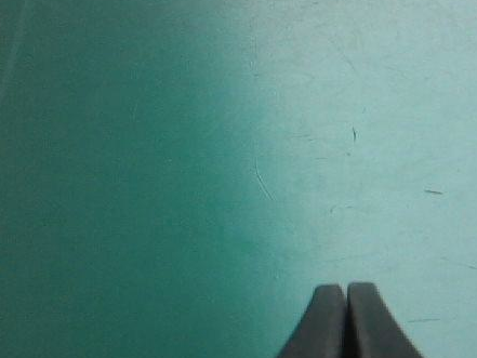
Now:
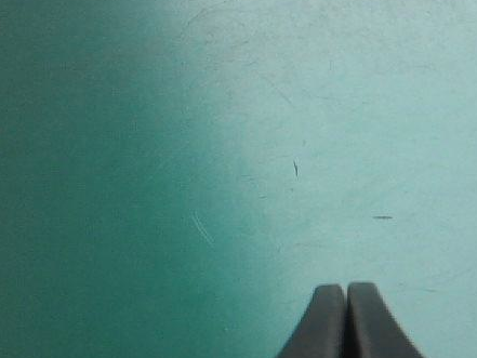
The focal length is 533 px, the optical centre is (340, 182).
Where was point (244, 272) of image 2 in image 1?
[298, 226]
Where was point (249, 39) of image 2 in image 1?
[320, 0]
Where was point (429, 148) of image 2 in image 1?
out of view
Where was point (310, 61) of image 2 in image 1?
[378, 29]
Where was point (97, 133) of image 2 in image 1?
[169, 77]
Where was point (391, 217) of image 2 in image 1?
[441, 193]
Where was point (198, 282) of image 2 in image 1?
[254, 231]
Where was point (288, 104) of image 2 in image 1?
[352, 70]
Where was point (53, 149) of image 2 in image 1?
[127, 88]
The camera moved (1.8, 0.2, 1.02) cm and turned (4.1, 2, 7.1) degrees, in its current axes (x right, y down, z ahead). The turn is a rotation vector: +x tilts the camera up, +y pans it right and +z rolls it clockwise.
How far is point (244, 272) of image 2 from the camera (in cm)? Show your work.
Same point in image 1: (298, 226)
Lens distortion: small
With the camera's turn undone = (298, 226) rotated by (-4.1, -2, -7.1) degrees = (287, 271)
Disparity in x = 287 - 244 = 43 px
Pixels from centre = 287 - 340 = -53 px
Depth = (focal length * move right - pixels from centre * move ahead) / disparity = (533 * 1.8 - (-53) * 1.02) / 43 = (959.4 - (-54.06)) / 43 = 1013.46 / 43 = 23.6 cm
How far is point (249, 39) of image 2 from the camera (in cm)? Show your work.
Same point in image 1: (320, 0)
Lens distortion: small
With the camera's turn undone = (320, 0) rotated by (-4.1, -2, -7.1) degrees = (282, 46)
Disparity in x = 282 - 249 = 33 px
Pixels from centre = 282 - 340 = -58 px
Depth = (focal length * move right - pixels from centre * move ahead) / disparity = (533 * 1.8 - (-58) * 1.02) / 33 = (959.4 - (-59.16)) / 33 = 1018.56 / 33 = 30.9 cm
